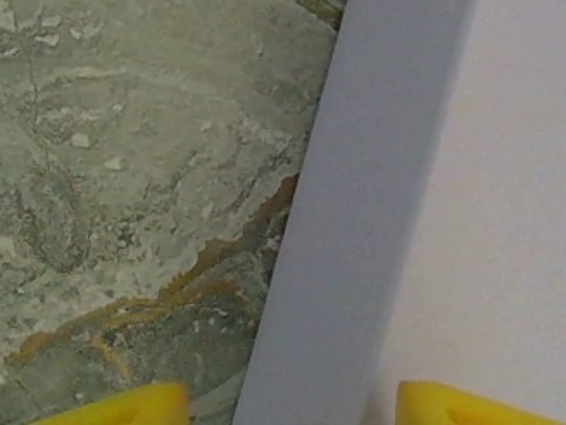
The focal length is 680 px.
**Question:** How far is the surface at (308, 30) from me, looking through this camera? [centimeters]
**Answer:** It's roughly 13 centimeters from the lens.

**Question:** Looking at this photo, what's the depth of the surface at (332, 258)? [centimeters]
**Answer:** I'd say 11 centimeters.

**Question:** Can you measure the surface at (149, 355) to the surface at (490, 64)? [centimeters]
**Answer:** It comes to 8 centimeters.

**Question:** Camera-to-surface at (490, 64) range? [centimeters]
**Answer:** I'd say 9 centimeters.

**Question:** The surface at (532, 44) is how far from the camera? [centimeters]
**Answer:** Roughly 10 centimeters.

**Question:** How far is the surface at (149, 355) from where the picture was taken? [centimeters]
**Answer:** Close to 13 centimeters.

